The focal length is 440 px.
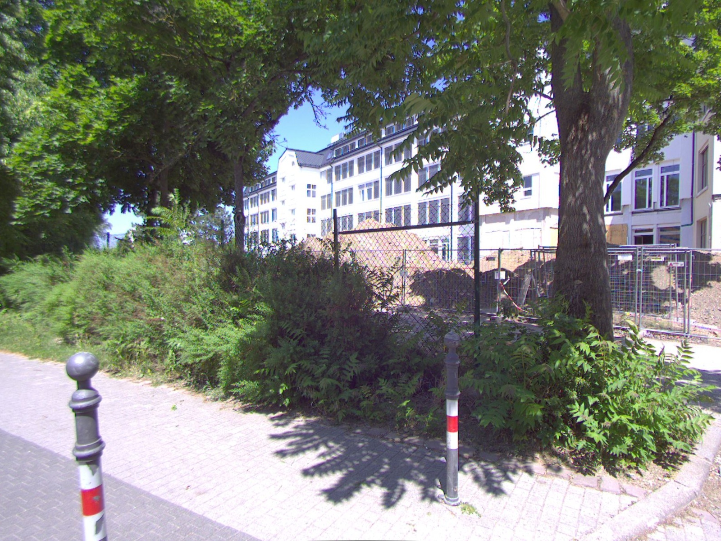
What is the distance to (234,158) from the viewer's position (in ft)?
26.3

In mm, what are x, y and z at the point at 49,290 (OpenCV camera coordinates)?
(-5538, 346, 7965)

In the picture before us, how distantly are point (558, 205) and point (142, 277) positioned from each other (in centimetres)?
567

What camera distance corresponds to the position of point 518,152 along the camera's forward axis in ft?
11.6

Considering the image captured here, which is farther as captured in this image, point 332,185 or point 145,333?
point 332,185

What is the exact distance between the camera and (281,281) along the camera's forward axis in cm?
496

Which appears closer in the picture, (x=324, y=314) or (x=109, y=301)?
(x=324, y=314)

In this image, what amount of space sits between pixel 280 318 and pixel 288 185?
72022 millimetres

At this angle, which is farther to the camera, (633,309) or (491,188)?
(491,188)

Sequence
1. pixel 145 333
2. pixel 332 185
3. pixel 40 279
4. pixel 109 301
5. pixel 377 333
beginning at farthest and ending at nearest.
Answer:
pixel 332 185 > pixel 40 279 > pixel 109 301 > pixel 145 333 > pixel 377 333

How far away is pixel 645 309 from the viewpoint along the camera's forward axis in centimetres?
1306

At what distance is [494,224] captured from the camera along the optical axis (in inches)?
1526

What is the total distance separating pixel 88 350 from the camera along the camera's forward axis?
644 cm

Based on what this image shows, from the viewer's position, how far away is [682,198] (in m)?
29.7

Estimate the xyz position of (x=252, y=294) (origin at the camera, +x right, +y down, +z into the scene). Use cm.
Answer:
(-134, 28, 547)

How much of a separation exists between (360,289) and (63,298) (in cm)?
550

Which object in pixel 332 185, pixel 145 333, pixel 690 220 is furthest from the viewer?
pixel 332 185

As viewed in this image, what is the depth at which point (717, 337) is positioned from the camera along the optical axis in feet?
32.1

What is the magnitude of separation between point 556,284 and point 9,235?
19.1 metres

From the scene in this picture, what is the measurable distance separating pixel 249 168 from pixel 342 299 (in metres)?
14.1

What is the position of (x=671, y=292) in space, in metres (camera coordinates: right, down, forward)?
(7.95, 0.54, 11.23)

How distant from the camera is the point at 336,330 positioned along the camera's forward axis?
15.3ft

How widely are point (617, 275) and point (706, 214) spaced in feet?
47.8
